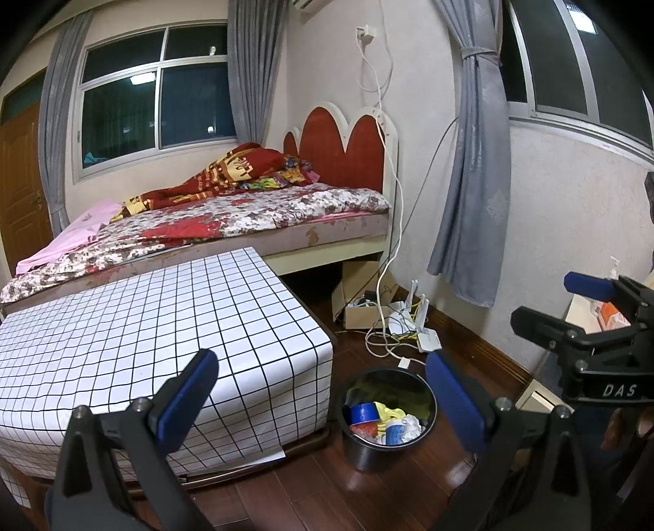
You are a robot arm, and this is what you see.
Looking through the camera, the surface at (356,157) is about 50.5 inches away.
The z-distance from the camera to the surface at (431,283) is 44.1 inches.
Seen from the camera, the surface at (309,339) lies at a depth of 16.4 inches.
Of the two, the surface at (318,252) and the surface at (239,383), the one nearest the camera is the surface at (239,383).
